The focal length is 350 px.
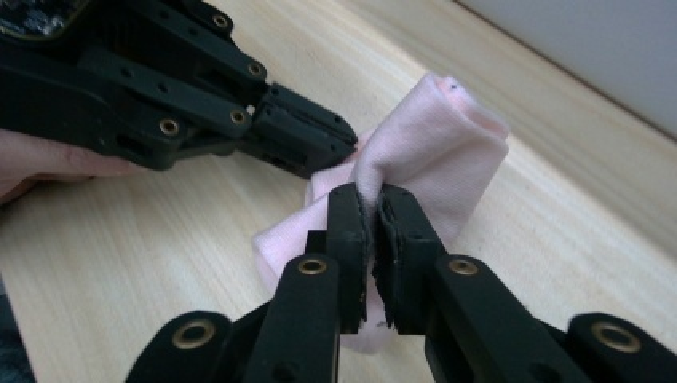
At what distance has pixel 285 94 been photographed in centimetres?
12.9

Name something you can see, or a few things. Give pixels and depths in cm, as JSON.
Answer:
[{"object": "pink cloth", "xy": [431, 150], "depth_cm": 8.6}]

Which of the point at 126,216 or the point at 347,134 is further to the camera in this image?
the point at 126,216

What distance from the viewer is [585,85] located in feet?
0.510

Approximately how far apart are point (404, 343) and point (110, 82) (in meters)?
0.125

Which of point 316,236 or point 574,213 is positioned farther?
point 574,213

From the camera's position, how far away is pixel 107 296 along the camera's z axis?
147 millimetres

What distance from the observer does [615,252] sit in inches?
5.05

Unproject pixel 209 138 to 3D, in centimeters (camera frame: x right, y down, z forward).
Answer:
(-4.2, -1.8, 11.4)

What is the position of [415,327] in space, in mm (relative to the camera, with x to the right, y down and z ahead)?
(16, 28, 72)

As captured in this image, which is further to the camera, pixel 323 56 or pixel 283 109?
pixel 323 56

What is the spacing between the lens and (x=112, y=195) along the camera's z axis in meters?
0.166

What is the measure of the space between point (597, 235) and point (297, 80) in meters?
0.149

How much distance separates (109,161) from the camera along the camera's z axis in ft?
0.379

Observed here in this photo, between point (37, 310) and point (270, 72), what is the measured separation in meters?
0.151

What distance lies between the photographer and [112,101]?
0.305 ft

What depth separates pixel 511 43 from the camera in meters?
0.170

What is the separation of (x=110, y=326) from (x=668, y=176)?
23.2 cm
